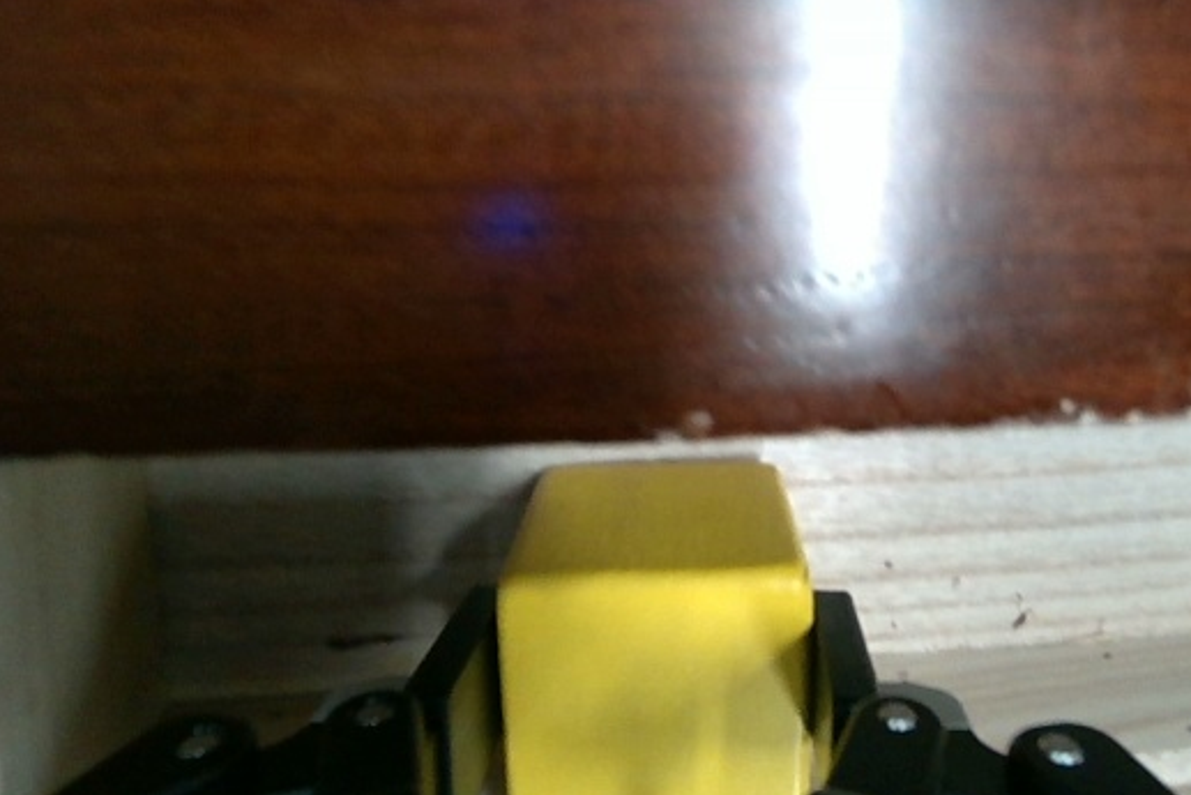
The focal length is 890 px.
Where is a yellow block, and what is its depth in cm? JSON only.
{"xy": [655, 588], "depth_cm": 13.8}
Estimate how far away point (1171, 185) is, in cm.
9.7
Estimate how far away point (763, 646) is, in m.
0.139
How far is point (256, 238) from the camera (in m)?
0.083
